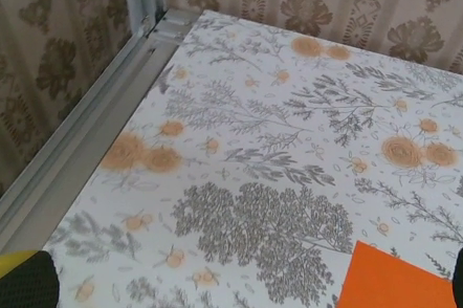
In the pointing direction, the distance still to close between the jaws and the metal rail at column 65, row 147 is 28.6 centimeters.
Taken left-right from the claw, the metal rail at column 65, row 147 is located 18.6 centimeters to the left.
